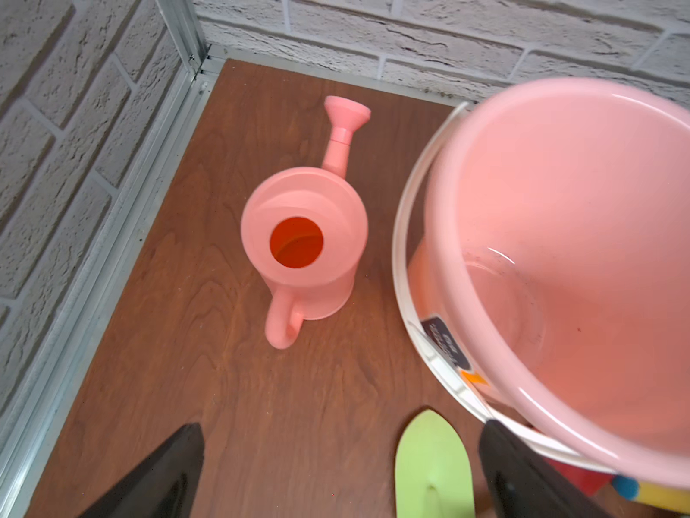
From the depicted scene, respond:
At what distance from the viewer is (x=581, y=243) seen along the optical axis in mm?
254

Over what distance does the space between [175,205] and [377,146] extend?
0.268 meters

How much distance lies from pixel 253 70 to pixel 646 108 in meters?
0.446

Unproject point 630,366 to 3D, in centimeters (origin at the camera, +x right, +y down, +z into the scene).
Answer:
(19.9, 7.0, 20.2)

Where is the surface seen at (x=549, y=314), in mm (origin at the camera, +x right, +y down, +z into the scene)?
(205, 53, 292)

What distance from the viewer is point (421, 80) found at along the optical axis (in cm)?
44.7

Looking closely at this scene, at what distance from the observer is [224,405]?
0.284m

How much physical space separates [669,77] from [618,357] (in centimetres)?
38.4

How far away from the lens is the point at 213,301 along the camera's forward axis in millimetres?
317

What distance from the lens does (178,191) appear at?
36.2 cm

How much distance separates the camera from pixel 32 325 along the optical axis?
0.302 m

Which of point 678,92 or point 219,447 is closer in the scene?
point 219,447

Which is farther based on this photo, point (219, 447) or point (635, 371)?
point (219, 447)

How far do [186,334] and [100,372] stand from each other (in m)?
0.086

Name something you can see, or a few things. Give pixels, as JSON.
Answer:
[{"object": "pink watering can", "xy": [302, 242]}]

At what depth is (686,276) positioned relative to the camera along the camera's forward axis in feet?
0.617

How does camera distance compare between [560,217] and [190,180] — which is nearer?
[560,217]

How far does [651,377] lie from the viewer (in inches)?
7.31
